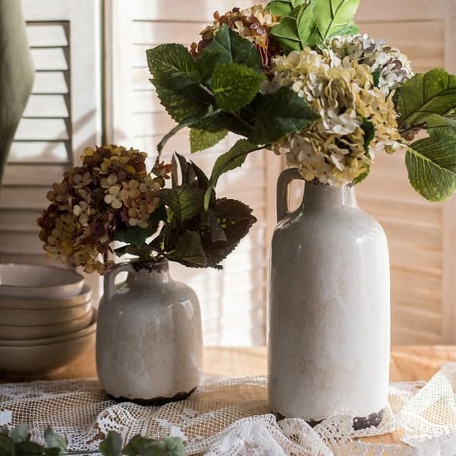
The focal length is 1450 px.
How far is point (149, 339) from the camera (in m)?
1.870
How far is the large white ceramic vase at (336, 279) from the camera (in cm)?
176.7
